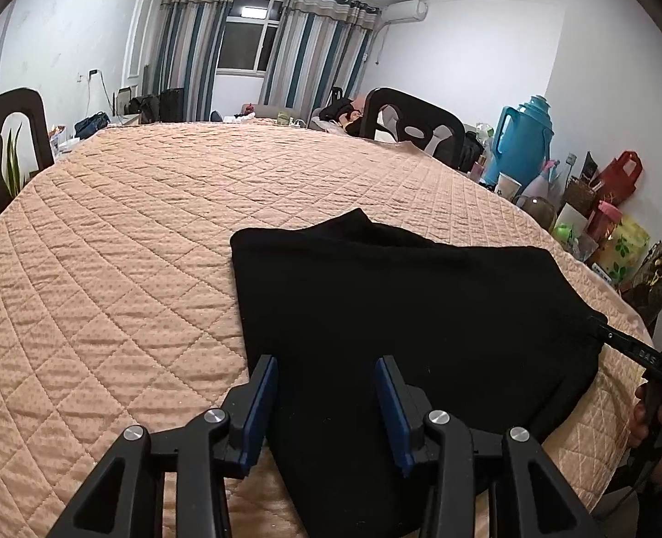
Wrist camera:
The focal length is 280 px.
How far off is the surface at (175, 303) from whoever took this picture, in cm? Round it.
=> 15 cm.
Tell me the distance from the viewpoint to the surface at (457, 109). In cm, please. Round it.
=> 233 cm.
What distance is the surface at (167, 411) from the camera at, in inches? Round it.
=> 4 in.
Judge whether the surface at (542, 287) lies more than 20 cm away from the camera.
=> Yes.
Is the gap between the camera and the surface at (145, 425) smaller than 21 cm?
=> Yes.
